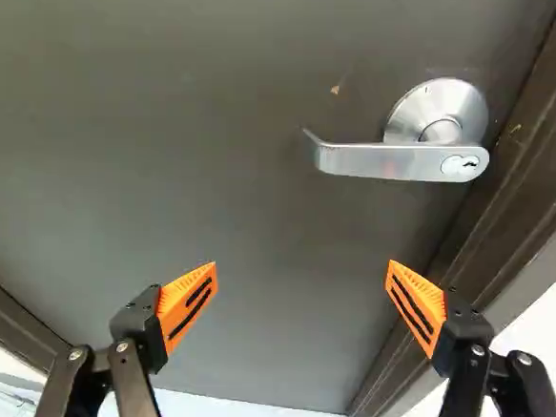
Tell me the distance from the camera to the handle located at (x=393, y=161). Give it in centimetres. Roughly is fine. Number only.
16

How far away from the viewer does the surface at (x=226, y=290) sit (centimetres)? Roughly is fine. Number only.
42

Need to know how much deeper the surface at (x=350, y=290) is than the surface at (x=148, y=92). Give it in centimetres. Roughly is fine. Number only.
12

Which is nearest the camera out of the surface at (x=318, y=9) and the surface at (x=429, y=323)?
surface at (x=429, y=323)

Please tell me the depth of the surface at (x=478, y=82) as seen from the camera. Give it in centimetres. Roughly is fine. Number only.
18

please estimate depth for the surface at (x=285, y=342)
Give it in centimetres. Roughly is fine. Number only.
51

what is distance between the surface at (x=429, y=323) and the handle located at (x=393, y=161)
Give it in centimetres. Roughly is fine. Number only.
11

